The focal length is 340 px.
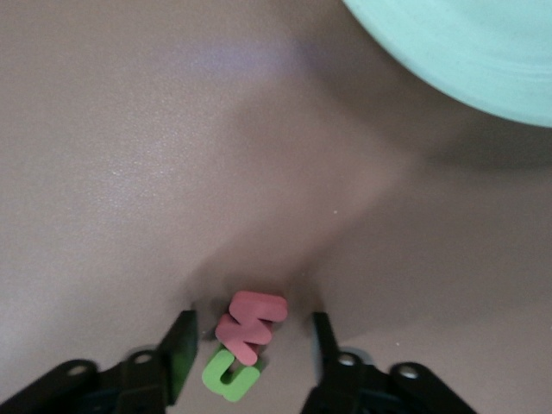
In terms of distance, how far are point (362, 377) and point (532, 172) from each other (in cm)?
10.4

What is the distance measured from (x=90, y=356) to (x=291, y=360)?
0.331 feet

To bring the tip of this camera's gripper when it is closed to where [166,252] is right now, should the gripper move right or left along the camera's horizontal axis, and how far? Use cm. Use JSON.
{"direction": "left", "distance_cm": 3.9}

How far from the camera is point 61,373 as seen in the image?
104mm

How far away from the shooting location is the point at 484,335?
0.15 meters

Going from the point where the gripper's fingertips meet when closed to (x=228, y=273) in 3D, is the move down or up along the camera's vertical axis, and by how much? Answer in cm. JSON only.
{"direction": "up", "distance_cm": 3.0}

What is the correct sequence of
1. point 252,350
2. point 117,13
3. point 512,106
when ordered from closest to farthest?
point 512,106, point 117,13, point 252,350

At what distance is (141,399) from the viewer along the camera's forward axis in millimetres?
89

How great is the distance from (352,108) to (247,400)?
14.8 centimetres

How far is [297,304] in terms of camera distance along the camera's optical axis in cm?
15.2

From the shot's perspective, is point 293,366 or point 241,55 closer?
point 241,55

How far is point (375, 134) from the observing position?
13.1cm

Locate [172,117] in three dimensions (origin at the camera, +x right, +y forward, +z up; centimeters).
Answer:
(-4.2, 13.4, 3.7)

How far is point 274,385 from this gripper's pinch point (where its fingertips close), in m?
0.03

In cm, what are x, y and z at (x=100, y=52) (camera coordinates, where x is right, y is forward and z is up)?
(-6.9, 12.9, 6.1)

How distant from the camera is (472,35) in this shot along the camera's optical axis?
0.11 meters

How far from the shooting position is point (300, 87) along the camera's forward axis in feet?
0.42

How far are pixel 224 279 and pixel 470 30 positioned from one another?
0.14 metres

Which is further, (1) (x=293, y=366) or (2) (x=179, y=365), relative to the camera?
(1) (x=293, y=366)

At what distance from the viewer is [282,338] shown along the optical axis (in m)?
0.16

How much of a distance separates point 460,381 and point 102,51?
0.704 ft

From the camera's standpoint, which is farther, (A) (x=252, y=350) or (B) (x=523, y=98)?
(A) (x=252, y=350)

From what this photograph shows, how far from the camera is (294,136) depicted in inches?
5.25

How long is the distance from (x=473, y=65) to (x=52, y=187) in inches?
6.82

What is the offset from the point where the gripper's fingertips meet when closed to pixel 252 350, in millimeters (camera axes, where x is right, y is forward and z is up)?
(-1, -17, -3)

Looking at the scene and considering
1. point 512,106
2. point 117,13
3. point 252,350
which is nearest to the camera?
point 512,106

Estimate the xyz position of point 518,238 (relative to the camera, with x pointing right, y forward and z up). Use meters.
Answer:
(0.101, 0.139, -0.013)
